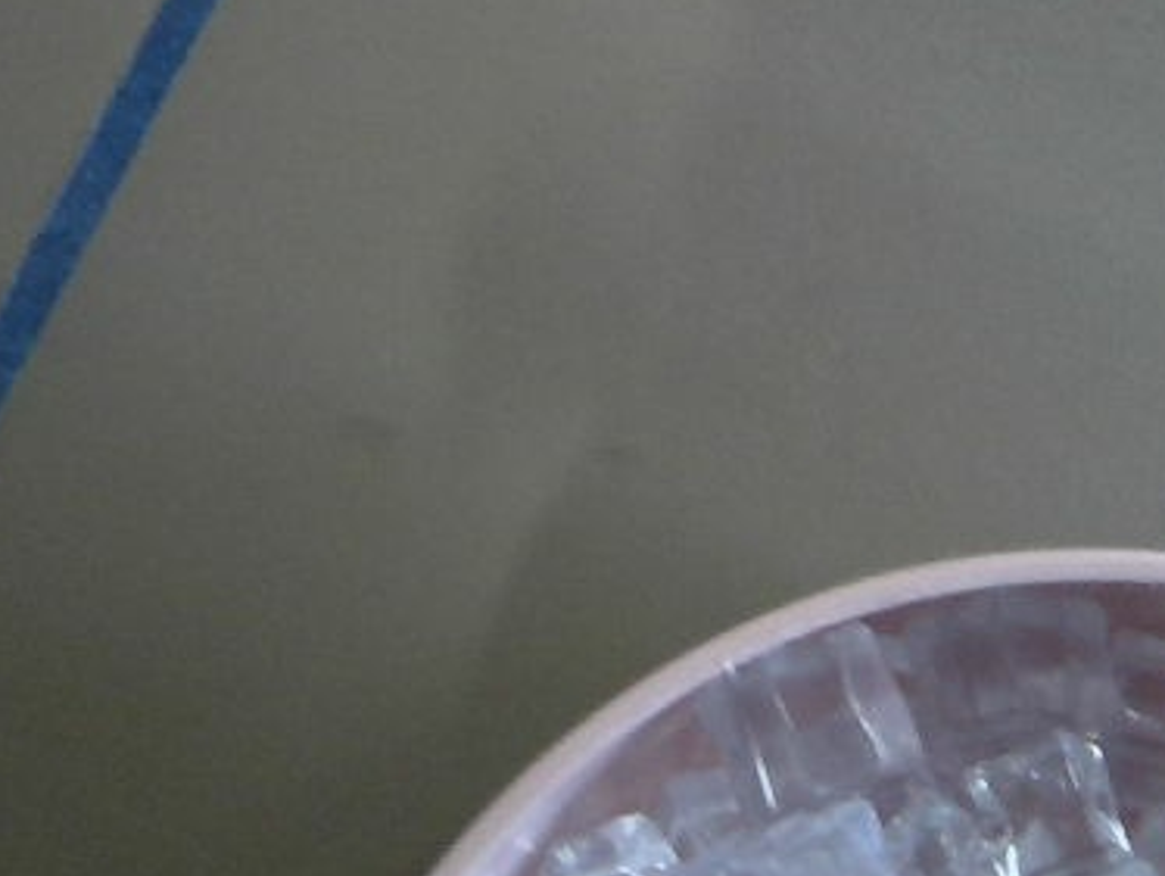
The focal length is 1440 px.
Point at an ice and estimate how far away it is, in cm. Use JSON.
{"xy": [811, 724], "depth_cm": 21.9}
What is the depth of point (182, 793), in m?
0.28
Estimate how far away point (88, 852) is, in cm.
27.5
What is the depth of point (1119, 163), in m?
0.27
